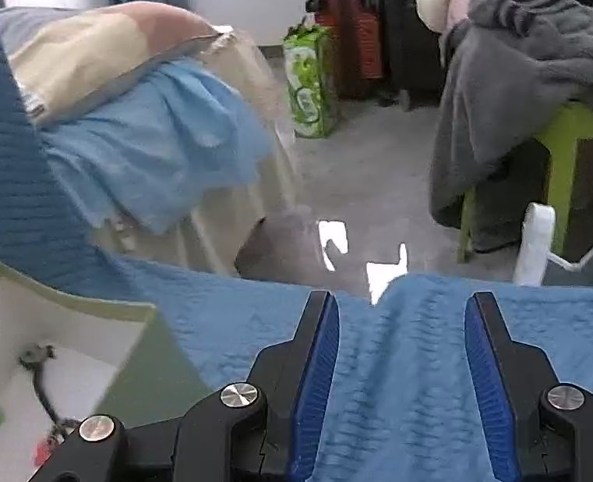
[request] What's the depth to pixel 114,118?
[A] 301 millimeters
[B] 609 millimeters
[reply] B
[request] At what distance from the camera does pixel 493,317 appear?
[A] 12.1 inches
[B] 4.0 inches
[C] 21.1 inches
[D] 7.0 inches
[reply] B
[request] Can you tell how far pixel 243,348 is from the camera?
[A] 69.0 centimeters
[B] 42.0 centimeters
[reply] B
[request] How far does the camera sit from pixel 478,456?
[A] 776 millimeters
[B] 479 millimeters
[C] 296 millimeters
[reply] C
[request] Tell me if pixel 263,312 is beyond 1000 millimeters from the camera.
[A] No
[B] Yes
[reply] A
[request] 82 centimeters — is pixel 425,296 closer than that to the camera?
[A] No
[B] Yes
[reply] B
